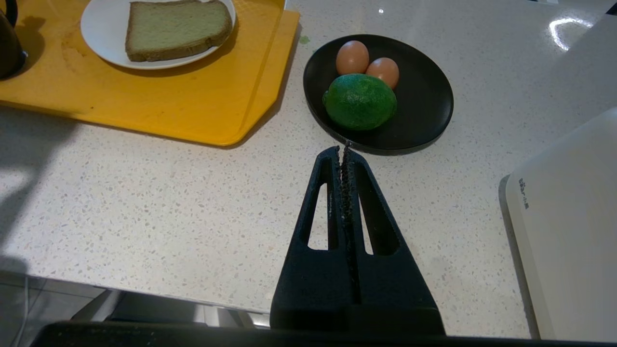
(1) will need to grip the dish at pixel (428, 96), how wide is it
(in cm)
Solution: 20.0cm
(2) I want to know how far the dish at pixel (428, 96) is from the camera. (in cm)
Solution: 42.3cm
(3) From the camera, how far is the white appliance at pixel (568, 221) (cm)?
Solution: 26.9cm
